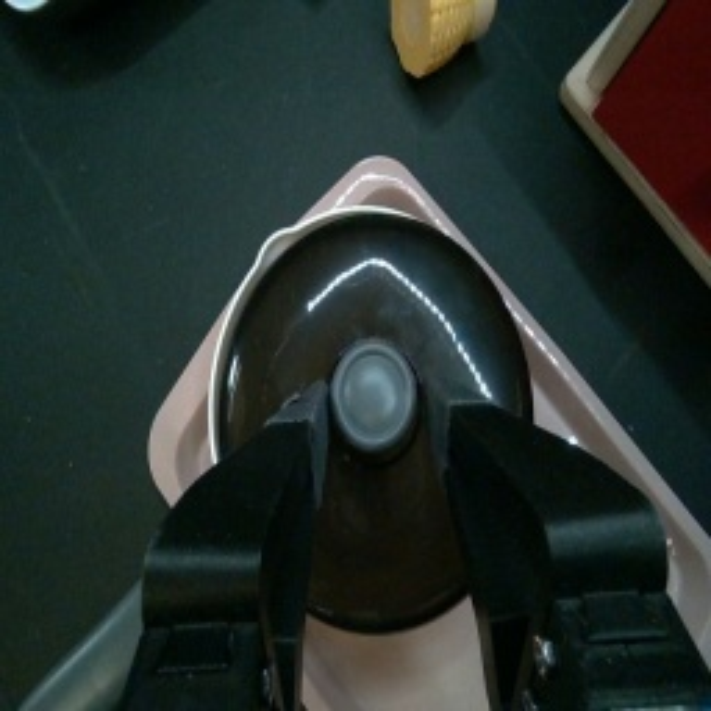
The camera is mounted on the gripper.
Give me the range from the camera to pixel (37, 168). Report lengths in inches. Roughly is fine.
8in.
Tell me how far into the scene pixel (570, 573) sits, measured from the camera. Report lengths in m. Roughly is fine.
0.07m.
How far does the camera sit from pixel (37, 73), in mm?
209mm.
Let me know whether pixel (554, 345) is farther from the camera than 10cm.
Yes.
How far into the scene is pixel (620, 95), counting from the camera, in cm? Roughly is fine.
19cm.
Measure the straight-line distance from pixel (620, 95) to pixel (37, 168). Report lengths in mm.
266mm.
